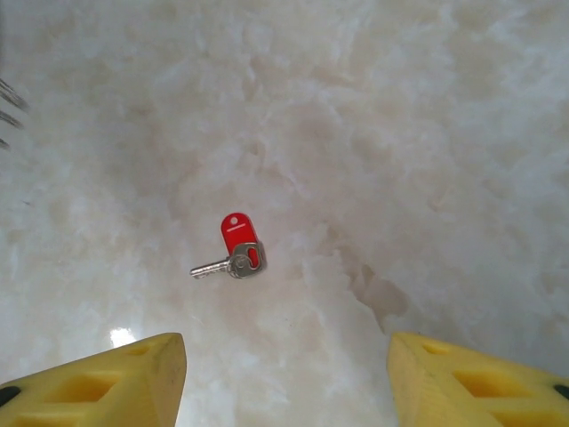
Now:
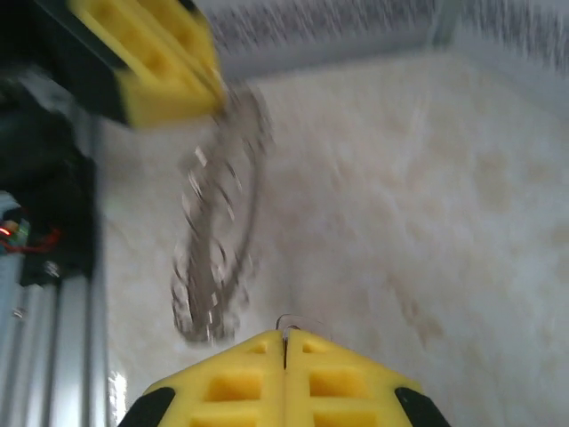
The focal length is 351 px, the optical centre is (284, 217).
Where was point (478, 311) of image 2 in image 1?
[456, 261]
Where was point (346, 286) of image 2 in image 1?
[272, 257]
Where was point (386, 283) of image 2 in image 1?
[327, 241]
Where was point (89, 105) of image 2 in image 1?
moved
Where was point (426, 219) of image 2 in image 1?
[381, 126]
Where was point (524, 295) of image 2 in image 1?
[520, 224]
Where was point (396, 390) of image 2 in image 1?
on the gripper
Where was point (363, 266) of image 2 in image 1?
[294, 220]
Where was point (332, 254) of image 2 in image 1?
[251, 210]
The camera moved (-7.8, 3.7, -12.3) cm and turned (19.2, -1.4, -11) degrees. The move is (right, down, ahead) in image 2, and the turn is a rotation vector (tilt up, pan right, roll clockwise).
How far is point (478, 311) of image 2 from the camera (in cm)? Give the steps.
Match in image 1: (456, 261)
Lens distortion: small
With the camera's turn undone = (456, 261) rotated by (-19.2, 1.4, 11) degrees = (464, 431)
Parallax in y = 431 - 311 = 120 px
Pixels from centre = 431 - 217 = 214 px
Depth = (focal length * move down - pixels from centre * move ahead) / parallax = (351 * 3.7 - 214 * (-12.3)) / 120 = (1298.7 - (-2632.2)) / 120 = 3930.9 / 120 = 32.8 cm
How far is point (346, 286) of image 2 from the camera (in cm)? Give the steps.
Match in image 1: (272, 257)
Lens distortion: small
With the camera's turn undone = (272, 257) rotated by (-19.2, 1.4, 11) degrees = (260, 382)
Parallax in y = 382 - 286 = 96 px
Pixels from centre = 382 - 217 = 165 px
Depth = (focal length * move down - pixels from centre * move ahead) / parallax = (351 * 3.7 - 165 * (-12.3)) / 96 = (1298.7 - (-2029.5)) / 96 = 3328.2 / 96 = 34.7 cm
